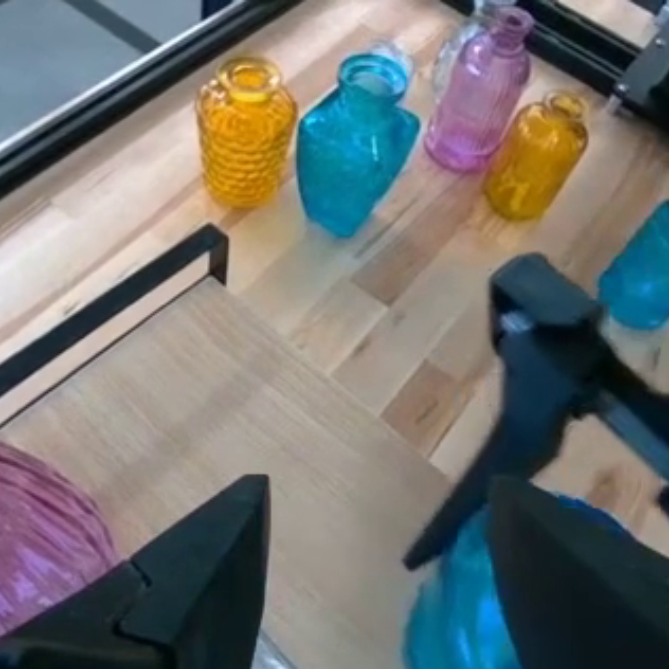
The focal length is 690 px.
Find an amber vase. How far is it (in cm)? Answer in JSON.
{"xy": [244, 106], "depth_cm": 46.6}
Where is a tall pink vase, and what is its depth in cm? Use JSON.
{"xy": [487, 77], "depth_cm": 53.3}
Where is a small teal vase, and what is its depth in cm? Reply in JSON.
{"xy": [356, 130], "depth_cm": 45.5}
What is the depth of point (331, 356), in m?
0.485
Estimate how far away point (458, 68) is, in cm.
54.7
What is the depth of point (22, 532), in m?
0.179
